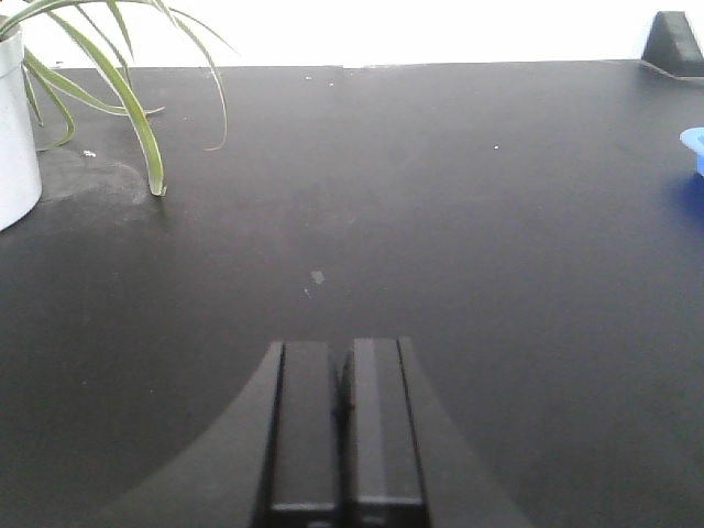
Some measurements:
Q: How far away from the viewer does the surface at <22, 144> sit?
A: 42.5 cm
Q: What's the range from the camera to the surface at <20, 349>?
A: 31.9 cm
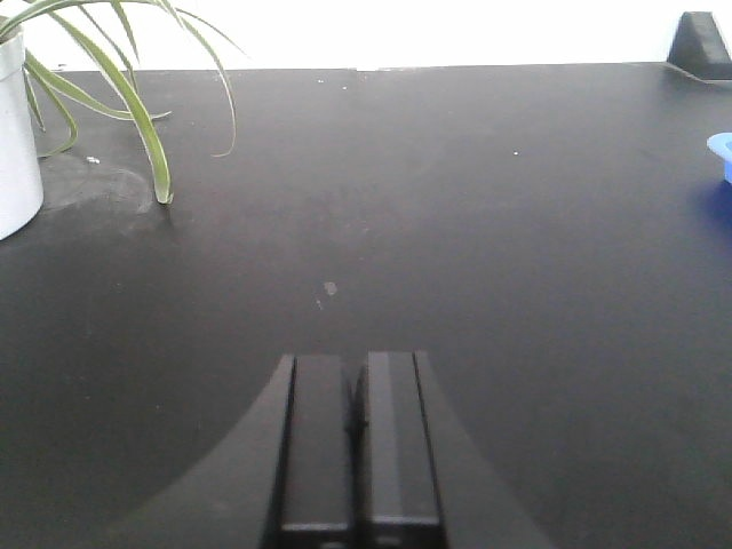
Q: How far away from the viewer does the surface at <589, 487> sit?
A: 25.8 cm
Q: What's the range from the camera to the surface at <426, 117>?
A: 64.8 cm
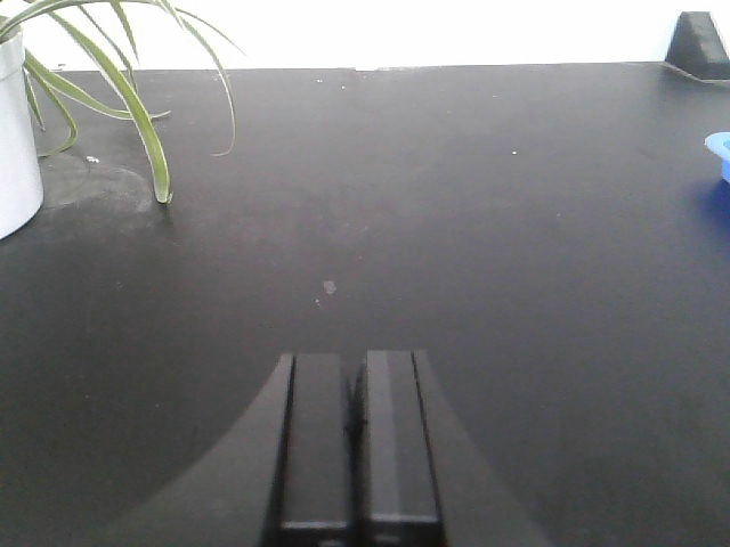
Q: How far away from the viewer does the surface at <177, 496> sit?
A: 7.3 cm
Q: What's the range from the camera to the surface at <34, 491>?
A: 25.3 cm
